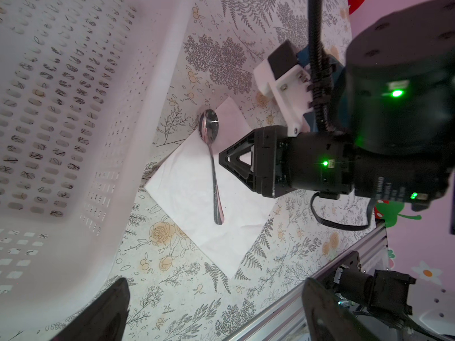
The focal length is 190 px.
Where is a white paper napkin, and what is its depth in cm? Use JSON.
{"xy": [180, 187], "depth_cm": 26.3}
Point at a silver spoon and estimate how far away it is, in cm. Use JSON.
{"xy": [208, 124], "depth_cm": 28.1}
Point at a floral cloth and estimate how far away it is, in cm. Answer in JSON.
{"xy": [191, 303], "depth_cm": 27.1}
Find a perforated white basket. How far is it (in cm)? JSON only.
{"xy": [62, 69], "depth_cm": 20.6}
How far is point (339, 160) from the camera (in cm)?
16.2
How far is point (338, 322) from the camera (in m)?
0.066
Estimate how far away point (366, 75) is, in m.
0.102
